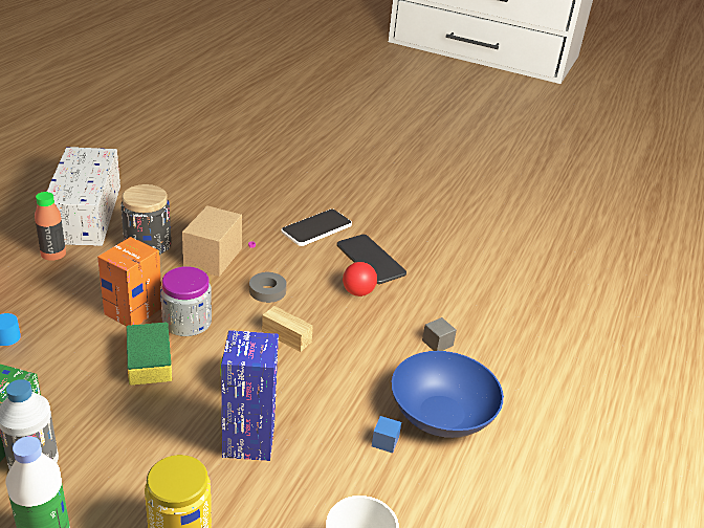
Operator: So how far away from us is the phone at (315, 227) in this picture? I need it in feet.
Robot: It's 5.5 ft away.
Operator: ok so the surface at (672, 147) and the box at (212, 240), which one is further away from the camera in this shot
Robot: the surface at (672, 147)
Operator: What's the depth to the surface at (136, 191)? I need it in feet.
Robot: The surface at (136, 191) sits about 5.0 ft away.
